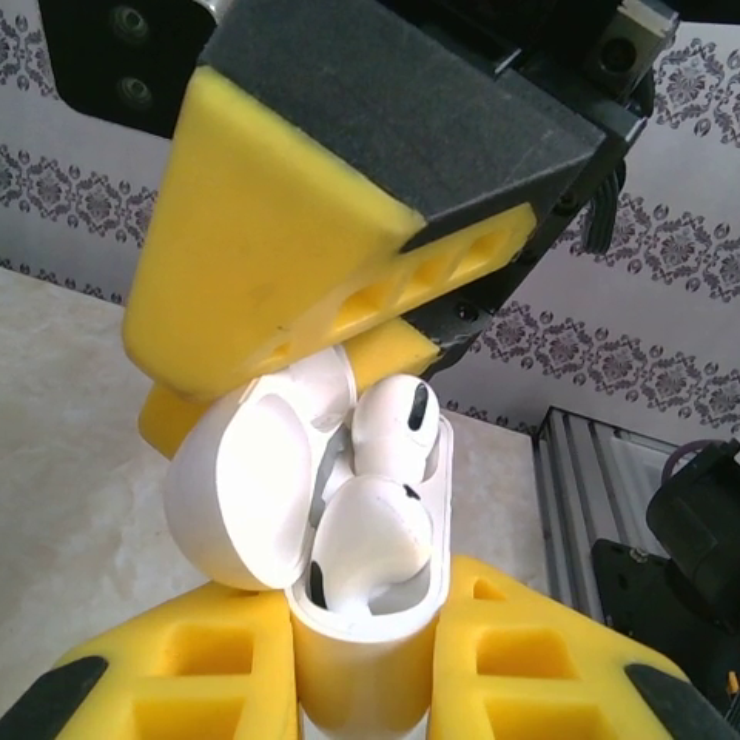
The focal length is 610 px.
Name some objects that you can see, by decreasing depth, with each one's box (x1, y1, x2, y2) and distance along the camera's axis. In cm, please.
white wireless earbud: [352, 375, 439, 484]; 9.4 cm
white wireless earbud: [308, 475, 432, 617]; 7.4 cm

